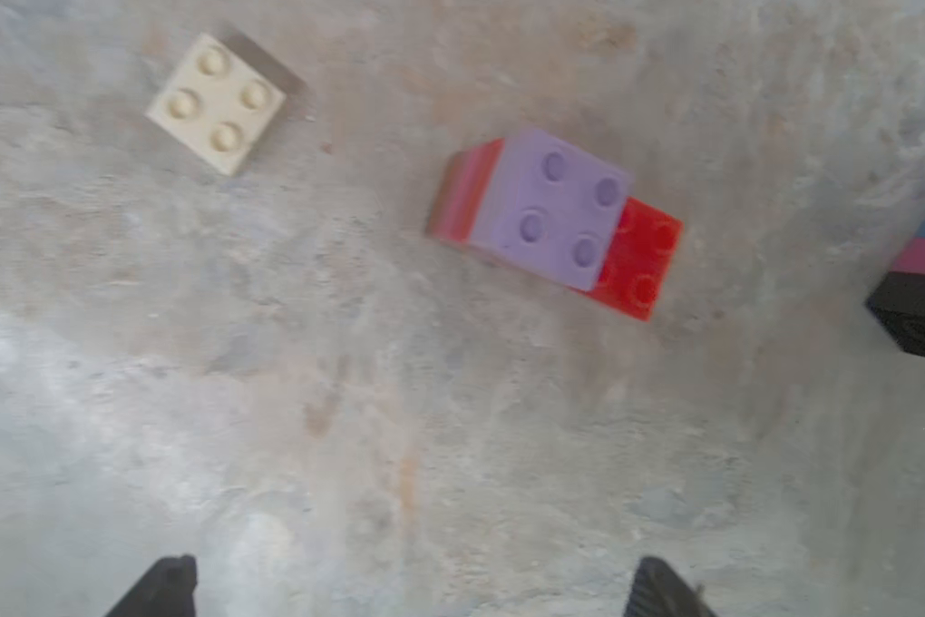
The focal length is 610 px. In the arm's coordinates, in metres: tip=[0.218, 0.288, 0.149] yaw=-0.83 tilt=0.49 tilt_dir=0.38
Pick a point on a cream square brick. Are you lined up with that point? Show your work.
Cream square brick: at (218, 105)
Going straight down, the gripper lands at: (342, 377)
Error right in the picture ≈ -0.043 m
Error up in the picture ≈ 0.089 m
Picture right, in the arm's axes = (cos(yaw), sin(yaw)) = (cos(-0.83), sin(-0.83)) = (0.675, -0.738)
Picture up, in the arm's axes = (-sin(yaw), cos(yaw)) = (0.738, 0.675)
Move = error right · picture right + error up · picture up = -0.043 · (0.675, -0.738) + 0.089 · (0.738, 0.675) = (0.037, 0.092) m
Target = tip + move = (0.218, 0.288) + (0.037, 0.092) = (0.255, 0.380) m
Distance to move = √(0.037² + 0.092²) = 0.099 m
Lined up (within 0.02 m)? 0.099 ≥ 0.02, so no
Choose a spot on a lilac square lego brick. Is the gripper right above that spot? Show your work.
Lilac square lego brick: at (556, 192)
Going straight down, the gripper lands at: (342, 377)
Error right in the picture ≈ 0.050 m
Error up in the picture ≈ 0.060 m
Picture right, in the arm's axes = (cos(yaw), sin(yaw)) = (cos(-0.83), sin(-0.83)) = (0.675, -0.738)
Picture up, in the arm's axes = (-sin(yaw), cos(yaw)) = (0.738, 0.675)
Move = error right · picture right + error up · picture up = 0.050 · (0.675, -0.738) + 0.060 · (0.738, 0.675) = (0.078, 0.004) m
Target = tip + move = (0.218, 0.288) + (0.078, 0.004) = (0.296, 0.292) m
Distance to move = √(0.078² + 0.004²) = 0.078 m
Lined up (within 0.02 m)? 0.078 ≥ 0.02, so no
